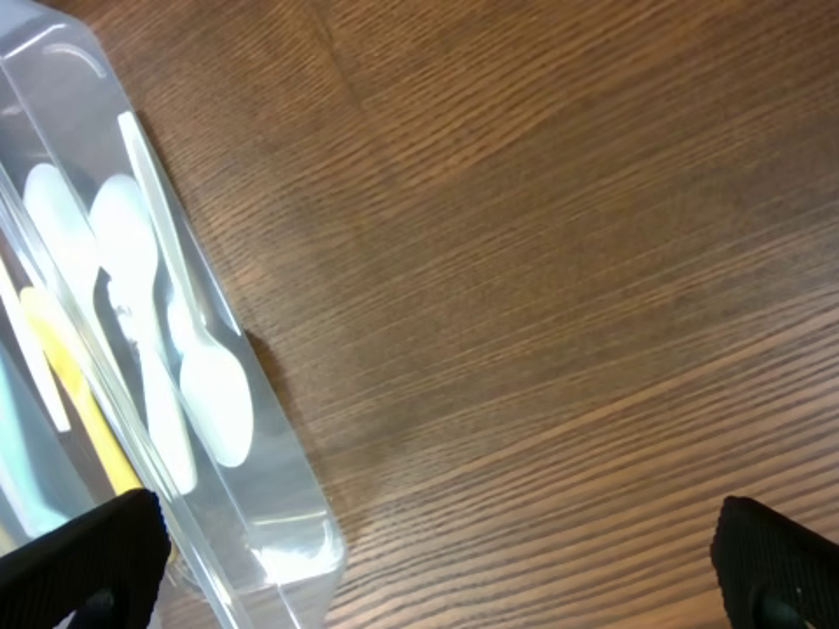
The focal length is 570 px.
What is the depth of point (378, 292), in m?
0.255
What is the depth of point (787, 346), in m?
0.231
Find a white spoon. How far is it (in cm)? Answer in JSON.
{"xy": [119, 221], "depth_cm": 26.6}
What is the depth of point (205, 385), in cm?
27.8
